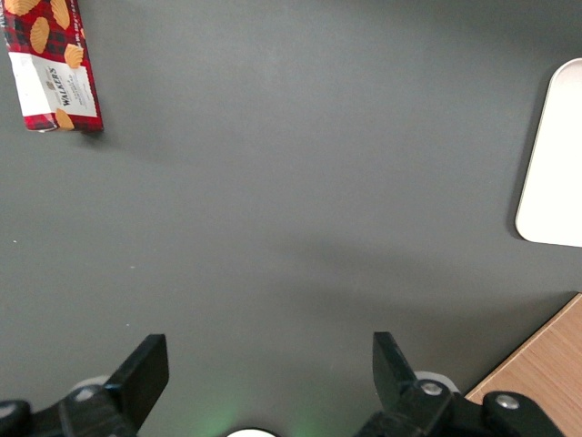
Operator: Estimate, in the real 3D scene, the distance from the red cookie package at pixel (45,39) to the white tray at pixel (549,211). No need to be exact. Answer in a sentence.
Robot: Measured point to point, the red cookie package at pixel (45,39) and the white tray at pixel (549,211) are 759 mm apart.
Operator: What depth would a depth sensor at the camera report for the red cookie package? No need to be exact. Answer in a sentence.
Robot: From the lens, the red cookie package is about 467 mm away.
